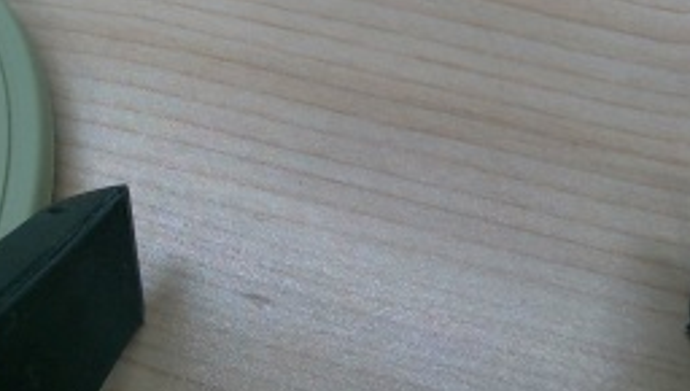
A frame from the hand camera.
Question: Can you measure the point at (454, 257) to the point at (82, 187) (inches)? A rough figure will do.
Answer: 3 in.

Question: What's the depth to the point at (454, 257) (inches)? A rough figure will do.
Answer: 4 in.

Question: Quick one: depth of the point at (157, 171) (inches)? A rough figure will do.
Answer: 4 in.

Question: Which of the point at (559, 14) and the point at (268, 327) is at the front, depth-wise?
Answer: The point at (268, 327).

